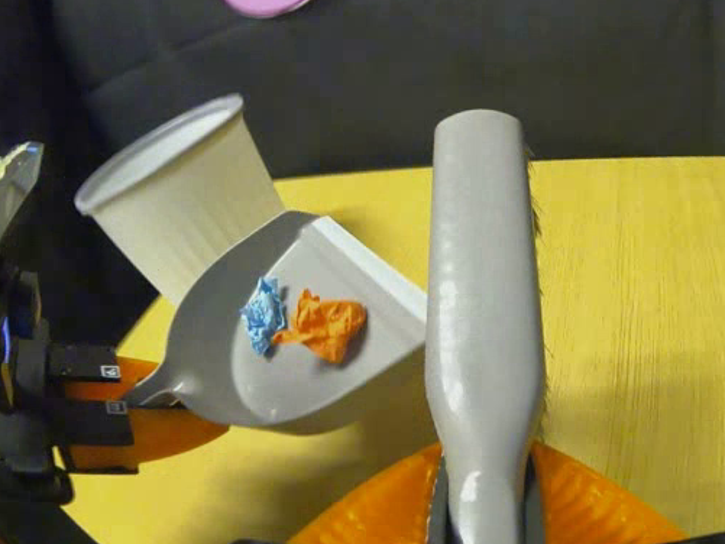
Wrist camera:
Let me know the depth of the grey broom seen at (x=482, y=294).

Around 122 millimetres.

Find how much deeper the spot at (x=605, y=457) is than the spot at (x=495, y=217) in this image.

132 millimetres behind.

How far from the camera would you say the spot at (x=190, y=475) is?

Approximately 389 millimetres.

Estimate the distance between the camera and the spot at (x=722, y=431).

232 millimetres, roughly.

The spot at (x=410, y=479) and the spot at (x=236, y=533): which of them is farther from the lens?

The spot at (x=236, y=533), it's more distant.

